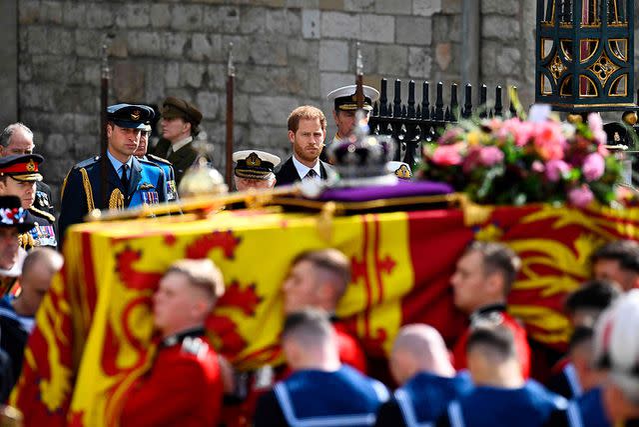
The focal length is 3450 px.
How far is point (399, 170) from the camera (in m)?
21.297
